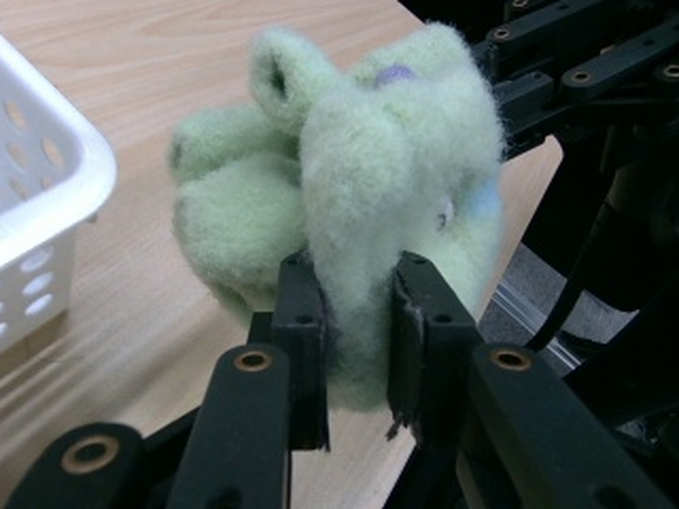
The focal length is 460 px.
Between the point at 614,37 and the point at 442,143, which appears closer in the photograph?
the point at 442,143

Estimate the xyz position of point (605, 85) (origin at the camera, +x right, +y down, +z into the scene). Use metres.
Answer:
(0.074, -0.047, 0.131)

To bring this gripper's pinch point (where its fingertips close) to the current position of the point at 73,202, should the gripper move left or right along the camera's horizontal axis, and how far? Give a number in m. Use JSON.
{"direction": "left", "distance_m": 0.062}

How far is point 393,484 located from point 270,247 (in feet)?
0.468

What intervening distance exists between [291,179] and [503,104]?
0.251ft

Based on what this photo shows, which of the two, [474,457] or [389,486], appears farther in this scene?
[389,486]

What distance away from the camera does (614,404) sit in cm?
41.8

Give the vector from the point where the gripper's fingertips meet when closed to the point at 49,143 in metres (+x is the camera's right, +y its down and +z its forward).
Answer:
(-0.083, -0.038, 0.007)

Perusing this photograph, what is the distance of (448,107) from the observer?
88 millimetres

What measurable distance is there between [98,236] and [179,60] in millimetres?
132

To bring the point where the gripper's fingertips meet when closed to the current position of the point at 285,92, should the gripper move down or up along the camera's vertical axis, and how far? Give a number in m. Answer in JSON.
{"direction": "up", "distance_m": 0.040}

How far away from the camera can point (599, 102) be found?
0.133m

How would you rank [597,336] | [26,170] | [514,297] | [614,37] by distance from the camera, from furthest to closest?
[597,336], [514,297], [614,37], [26,170]

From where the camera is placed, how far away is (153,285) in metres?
0.184

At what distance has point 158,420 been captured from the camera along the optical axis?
0.159m

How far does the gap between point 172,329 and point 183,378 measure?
0.066 feet

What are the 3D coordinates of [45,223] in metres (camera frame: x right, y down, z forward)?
(-0.061, -0.006, 0.092)

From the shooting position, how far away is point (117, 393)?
0.157 meters

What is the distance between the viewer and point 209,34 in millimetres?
287

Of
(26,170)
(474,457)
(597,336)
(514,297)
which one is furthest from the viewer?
(597,336)

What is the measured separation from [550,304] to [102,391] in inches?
55.12

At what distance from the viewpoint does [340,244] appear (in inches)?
3.05

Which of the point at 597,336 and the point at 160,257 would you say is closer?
the point at 160,257

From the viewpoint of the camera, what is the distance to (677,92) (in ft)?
0.419

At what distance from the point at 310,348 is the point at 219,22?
0.966ft

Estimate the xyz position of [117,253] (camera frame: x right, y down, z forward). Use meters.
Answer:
(-0.091, 0.000, 0.184)

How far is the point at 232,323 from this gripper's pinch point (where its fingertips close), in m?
0.095
